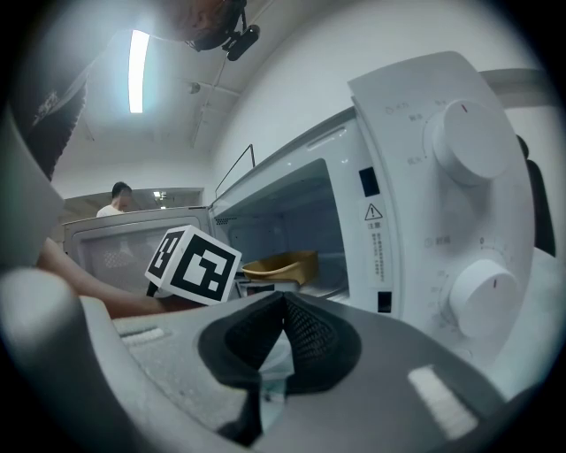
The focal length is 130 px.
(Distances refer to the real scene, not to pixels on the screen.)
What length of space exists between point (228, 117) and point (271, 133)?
5.076 ft

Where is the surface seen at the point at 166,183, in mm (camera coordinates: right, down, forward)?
(-2404, -854, 2178)

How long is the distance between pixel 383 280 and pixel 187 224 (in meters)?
0.354

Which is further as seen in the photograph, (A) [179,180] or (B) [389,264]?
(A) [179,180]

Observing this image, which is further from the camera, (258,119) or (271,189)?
(258,119)

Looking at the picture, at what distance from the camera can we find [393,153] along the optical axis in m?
0.075

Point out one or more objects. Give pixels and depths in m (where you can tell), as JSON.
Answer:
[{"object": "container", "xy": [278, 263], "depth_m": 0.348}, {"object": "control panel", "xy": [469, 142]}]

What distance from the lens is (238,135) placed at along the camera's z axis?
1648mm

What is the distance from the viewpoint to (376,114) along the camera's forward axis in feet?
0.247

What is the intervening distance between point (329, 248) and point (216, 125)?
3002mm

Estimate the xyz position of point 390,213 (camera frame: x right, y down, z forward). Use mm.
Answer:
(81, -8, 84)

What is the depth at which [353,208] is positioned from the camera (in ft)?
0.351

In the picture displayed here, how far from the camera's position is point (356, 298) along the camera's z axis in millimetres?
110

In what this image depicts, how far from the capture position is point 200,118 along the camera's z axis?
1.766 meters

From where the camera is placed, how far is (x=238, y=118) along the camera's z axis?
1.630 metres

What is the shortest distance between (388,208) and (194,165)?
3492 mm

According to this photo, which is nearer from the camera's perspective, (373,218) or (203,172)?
(373,218)

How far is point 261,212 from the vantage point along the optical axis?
0.391 metres
